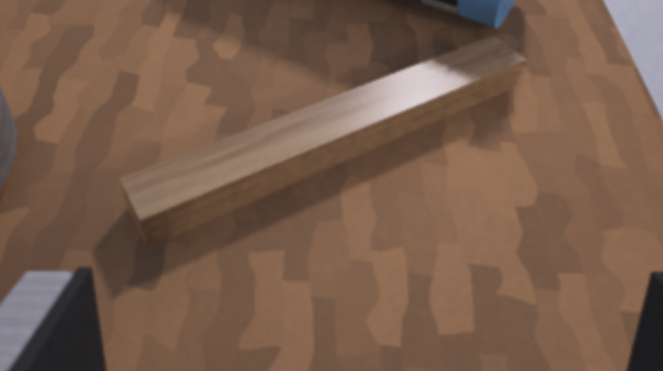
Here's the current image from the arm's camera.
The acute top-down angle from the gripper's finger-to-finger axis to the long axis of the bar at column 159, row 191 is 32°.
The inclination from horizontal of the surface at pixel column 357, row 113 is 0°.
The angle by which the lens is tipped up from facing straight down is 40°.
